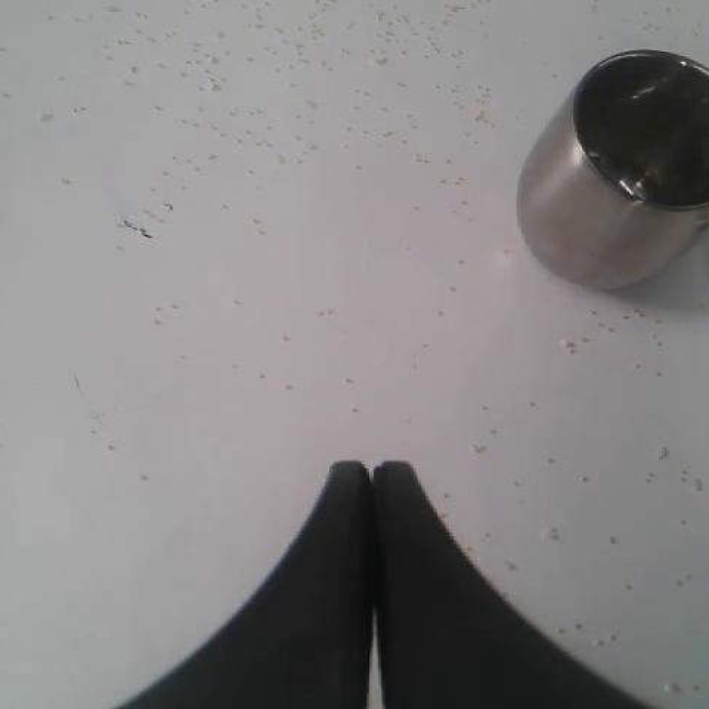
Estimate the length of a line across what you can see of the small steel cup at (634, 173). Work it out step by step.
Actual size ≈ 6.5 cm
Edges: (557, 113), (705, 228)
Size in the image = √((705 − 557)² + (228 − 113)²) = 187 px
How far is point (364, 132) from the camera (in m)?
0.330
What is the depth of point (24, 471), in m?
0.260
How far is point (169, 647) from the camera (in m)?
0.244
